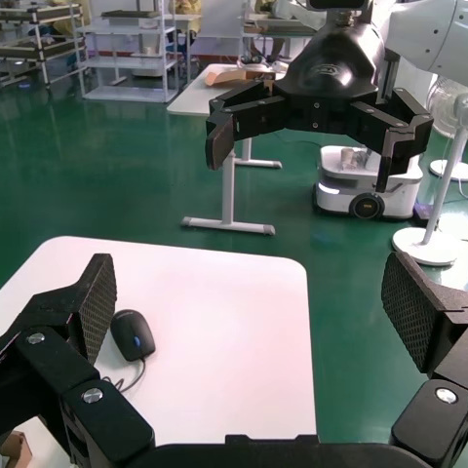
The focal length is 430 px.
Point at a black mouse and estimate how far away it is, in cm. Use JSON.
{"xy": [128, 327], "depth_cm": 62.5}
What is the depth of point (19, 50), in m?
4.479
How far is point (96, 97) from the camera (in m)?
4.194
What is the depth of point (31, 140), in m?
3.258
